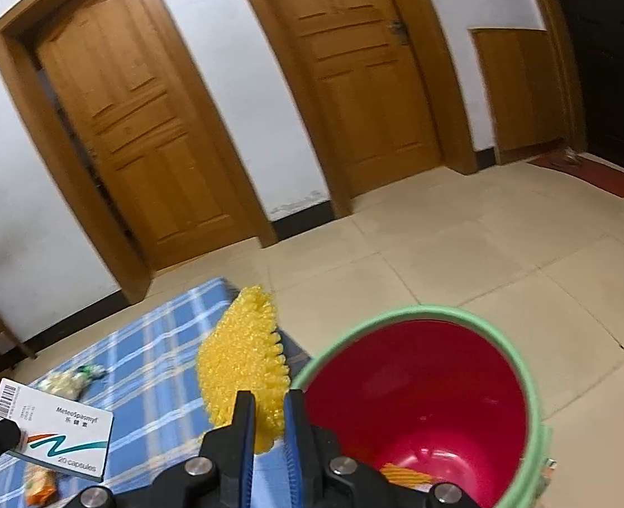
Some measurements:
Input: Looking at this photo, what's the depth of the spot at (184, 261)?
Options: 148 cm | 214 cm
Output: 214 cm
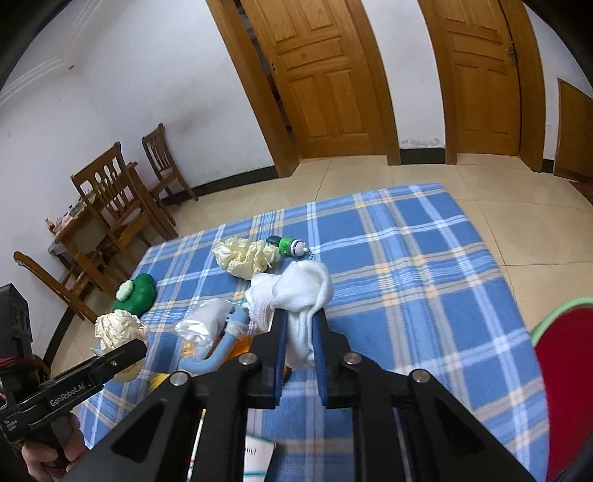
Input: Looking at this photo, what's the depth of the spot at (383, 79)?
Options: 102 cm | 64 cm
Output: 102 cm
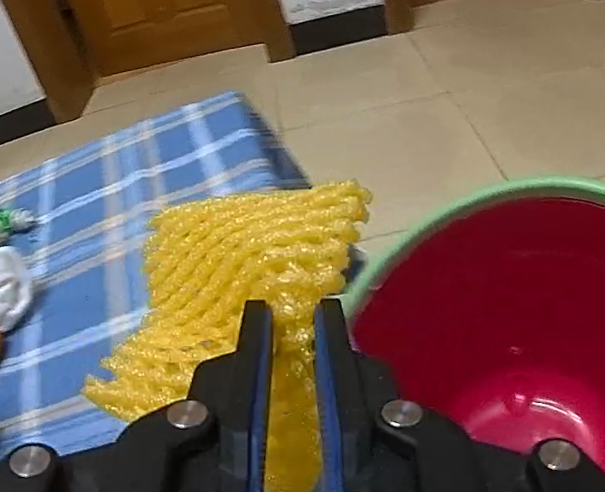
Input: Looking at this photo, what's the depth of the spot at (278, 45)?
Options: 174 cm | 312 cm
Output: 174 cm
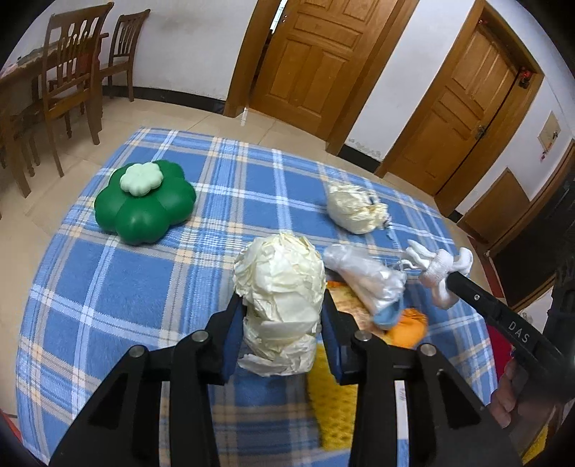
Input: Looking at this photo, what's the depth of the spot at (367, 388)?
Options: 7 cm | 5 cm
Output: 5 cm
